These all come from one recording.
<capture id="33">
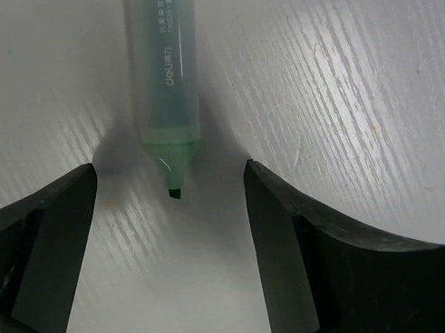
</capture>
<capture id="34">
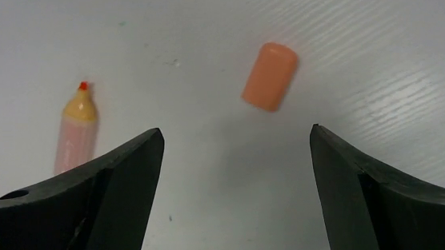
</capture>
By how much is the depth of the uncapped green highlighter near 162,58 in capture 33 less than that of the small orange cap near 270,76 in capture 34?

5.5 centimetres

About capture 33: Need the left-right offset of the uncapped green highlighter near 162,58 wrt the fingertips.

0.2 centimetres to the left

